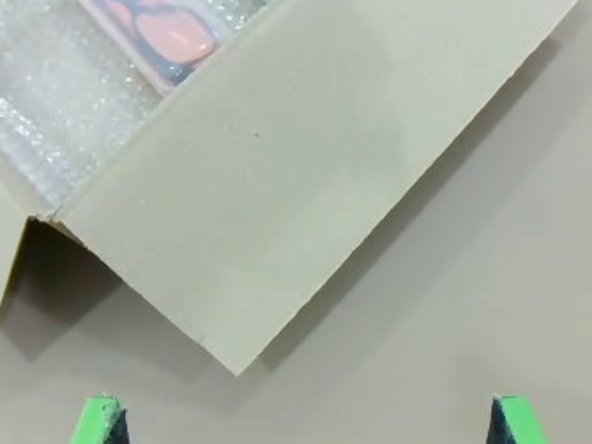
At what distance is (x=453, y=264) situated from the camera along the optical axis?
15.06 inches

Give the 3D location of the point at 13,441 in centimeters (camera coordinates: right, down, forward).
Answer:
(-18.8, 14.0, 37.3)

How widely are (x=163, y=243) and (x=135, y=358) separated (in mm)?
101

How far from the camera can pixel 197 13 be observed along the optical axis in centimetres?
43.3

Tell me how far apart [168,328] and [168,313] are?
0.063 meters

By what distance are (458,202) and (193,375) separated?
197 mm

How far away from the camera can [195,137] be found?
321 millimetres

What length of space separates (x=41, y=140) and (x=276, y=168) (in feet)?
0.605

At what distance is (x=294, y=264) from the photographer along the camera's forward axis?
1.127ft

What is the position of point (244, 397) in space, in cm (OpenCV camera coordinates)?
(-3.2, 10.4, 37.0)

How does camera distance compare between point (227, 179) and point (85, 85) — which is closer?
point (227, 179)

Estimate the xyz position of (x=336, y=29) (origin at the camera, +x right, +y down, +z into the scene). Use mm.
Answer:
(21, -105, 336)

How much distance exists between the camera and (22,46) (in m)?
0.438

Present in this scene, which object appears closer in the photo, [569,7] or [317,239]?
[317,239]

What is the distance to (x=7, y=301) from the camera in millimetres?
397

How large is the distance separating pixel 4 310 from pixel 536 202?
1.173 feet

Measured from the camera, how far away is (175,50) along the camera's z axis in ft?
1.400

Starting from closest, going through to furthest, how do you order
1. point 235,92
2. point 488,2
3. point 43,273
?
point 235,92
point 488,2
point 43,273

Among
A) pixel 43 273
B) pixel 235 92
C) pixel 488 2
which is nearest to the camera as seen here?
pixel 235 92

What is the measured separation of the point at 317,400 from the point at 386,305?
7.1 cm

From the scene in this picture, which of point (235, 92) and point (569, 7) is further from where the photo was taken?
point (569, 7)

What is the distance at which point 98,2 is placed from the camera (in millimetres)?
443

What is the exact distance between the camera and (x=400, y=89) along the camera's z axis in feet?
1.153
